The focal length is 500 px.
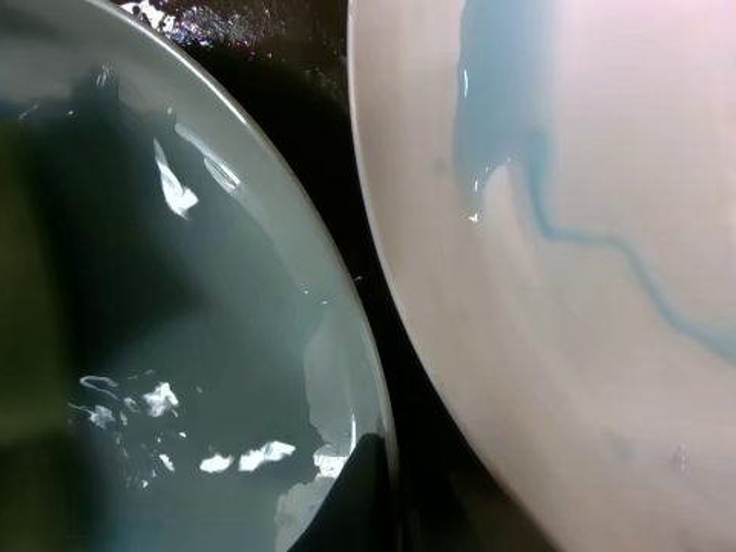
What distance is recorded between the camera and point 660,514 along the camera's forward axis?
0.279ft

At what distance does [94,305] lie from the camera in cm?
11.9

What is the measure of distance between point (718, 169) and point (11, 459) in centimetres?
16.3

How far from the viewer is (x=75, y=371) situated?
124 mm

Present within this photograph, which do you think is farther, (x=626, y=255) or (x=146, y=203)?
(x=146, y=203)

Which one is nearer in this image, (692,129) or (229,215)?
(692,129)

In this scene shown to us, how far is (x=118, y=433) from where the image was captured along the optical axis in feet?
0.399

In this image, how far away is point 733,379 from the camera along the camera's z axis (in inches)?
3.22

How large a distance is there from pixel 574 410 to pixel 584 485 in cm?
1.4

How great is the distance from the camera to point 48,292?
0.121m

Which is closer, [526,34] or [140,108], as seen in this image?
[526,34]

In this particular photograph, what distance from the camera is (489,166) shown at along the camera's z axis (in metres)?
0.089

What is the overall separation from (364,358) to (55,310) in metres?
0.078

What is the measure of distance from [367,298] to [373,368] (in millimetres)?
14

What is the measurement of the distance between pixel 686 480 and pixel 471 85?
80 mm

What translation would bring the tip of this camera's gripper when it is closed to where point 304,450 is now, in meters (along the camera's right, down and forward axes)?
(-0.018, 0.002, 0.012)

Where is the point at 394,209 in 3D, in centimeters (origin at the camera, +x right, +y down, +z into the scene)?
(0.5, -1.3, 9.5)

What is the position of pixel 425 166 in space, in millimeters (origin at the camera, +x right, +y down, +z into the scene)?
(11, -20, 92)

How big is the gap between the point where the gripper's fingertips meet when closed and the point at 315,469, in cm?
2.0

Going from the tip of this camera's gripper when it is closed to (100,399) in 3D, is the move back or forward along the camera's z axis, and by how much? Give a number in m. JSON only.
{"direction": "forward", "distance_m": 0.028}

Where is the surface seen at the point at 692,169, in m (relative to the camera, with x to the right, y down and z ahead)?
(0.054, -0.018, 0.079)

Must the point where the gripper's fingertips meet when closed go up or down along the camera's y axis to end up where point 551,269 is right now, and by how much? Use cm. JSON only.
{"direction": "up", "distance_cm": 3.6}

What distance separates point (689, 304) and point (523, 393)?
0.106 ft

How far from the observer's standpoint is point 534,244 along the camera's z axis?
0.290 ft

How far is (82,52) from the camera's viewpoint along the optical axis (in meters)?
0.105
